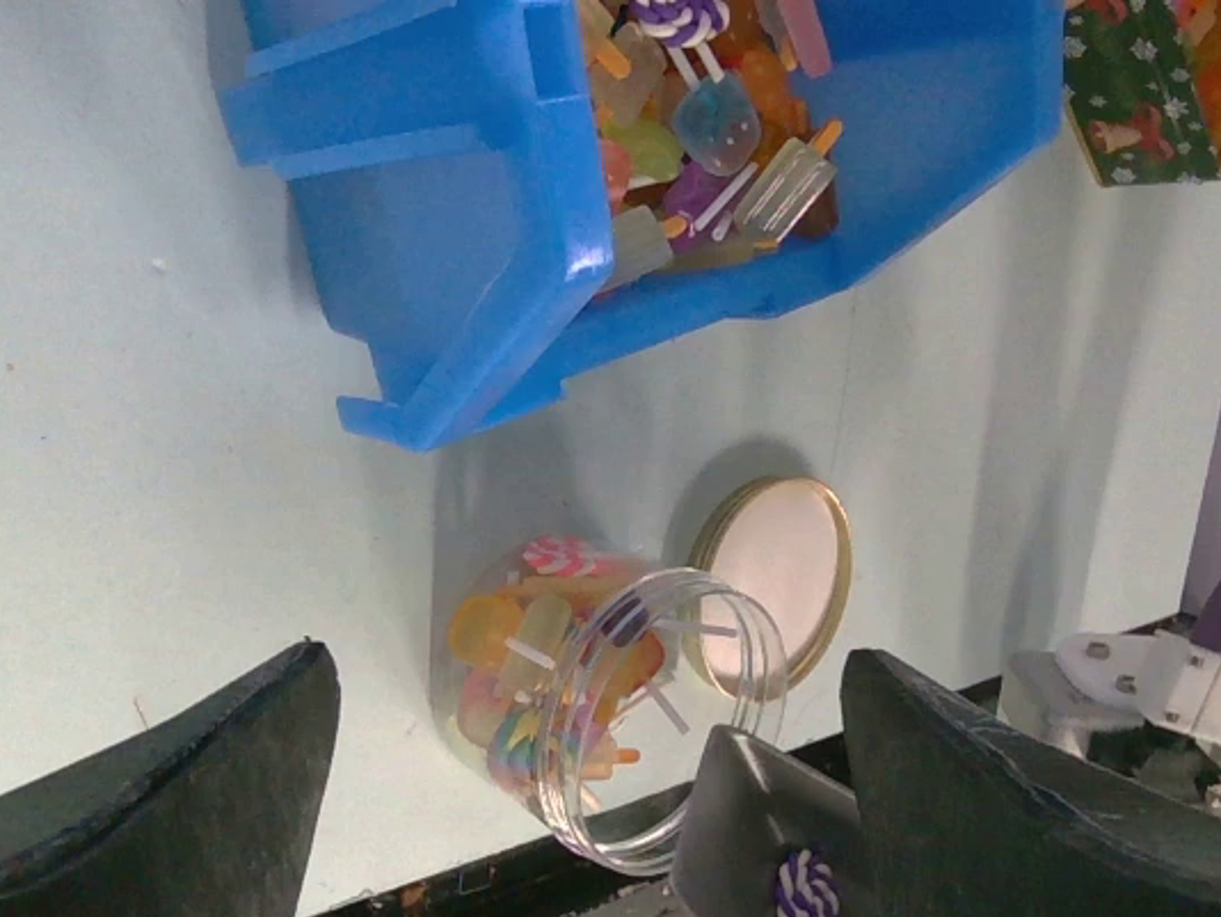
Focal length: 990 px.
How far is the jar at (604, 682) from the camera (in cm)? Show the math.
Physical size ≈ 7.8 cm
Edges: (513, 796), (695, 570)
Size in the image = √((695 − 513)² + (796 − 570)²) = 290 px
Distance = focal length × physical size ÷ size in the image = 990 × 7.8 ÷ 290 = 26.6 cm
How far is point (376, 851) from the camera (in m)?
0.284
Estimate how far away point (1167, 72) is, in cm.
39.8
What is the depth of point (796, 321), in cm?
35.3
